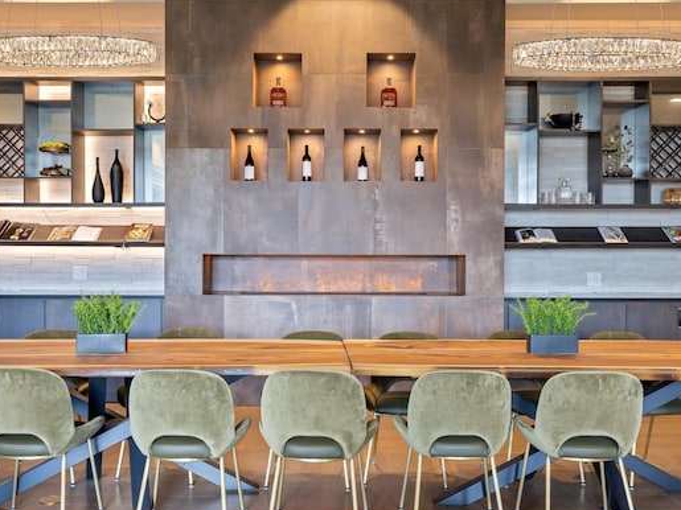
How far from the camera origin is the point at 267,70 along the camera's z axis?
6.47 m

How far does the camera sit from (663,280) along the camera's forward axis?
6.92 metres

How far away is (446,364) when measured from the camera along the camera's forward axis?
3.54 metres

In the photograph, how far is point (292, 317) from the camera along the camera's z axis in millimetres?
6153

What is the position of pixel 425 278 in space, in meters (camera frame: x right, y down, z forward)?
(0.74, 0.20, 6.60)

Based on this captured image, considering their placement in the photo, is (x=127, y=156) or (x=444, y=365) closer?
(x=444, y=365)

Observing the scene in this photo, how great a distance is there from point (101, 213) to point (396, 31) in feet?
10.2

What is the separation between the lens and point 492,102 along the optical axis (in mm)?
6190

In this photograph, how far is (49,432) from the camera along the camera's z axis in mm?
3210

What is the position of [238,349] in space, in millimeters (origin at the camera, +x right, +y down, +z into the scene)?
(-537, 498, 3945)

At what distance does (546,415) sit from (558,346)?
74 centimetres

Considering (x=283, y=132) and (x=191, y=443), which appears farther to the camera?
(x=283, y=132)

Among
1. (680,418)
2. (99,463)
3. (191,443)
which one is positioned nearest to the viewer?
(191,443)

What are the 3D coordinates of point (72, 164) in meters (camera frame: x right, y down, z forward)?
(-2.38, -0.80, 6.62)

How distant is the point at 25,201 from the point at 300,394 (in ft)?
14.6

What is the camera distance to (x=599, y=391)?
3.19m

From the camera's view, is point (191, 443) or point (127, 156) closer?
point (191, 443)

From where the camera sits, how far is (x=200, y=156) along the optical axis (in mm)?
6156

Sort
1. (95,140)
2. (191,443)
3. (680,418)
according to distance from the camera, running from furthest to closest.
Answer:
(95,140)
(680,418)
(191,443)

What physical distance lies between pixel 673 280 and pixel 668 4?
243cm

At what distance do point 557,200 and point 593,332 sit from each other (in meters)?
1.20

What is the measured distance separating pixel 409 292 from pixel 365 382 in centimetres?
90

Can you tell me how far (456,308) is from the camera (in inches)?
244
